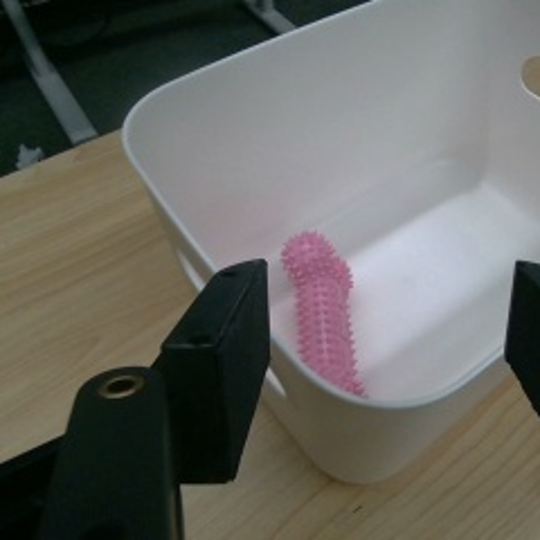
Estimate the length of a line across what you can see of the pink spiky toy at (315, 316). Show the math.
Physical span ≈ 3.2 cm
Edge pixels: (295, 321), (350, 310)
Span in the image = √((350 − 295)² + (321 − 310)²) = 56 px
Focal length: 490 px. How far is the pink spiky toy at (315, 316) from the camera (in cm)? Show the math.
Distance from the camera = focal length × physical span ÷ span in the image = 490 × 3.2 ÷ 56 = 28.0 cm
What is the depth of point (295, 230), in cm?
34.2
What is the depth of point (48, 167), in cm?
38.3
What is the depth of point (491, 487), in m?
0.268
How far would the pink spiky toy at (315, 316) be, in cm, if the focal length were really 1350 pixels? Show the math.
Distance from the camera = focal length × physical span ÷ span in the image = 1350 × 3.2 ÷ 56 = 77.1 cm
